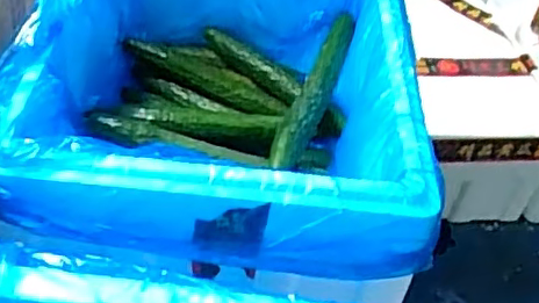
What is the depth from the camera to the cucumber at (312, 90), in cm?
81.5
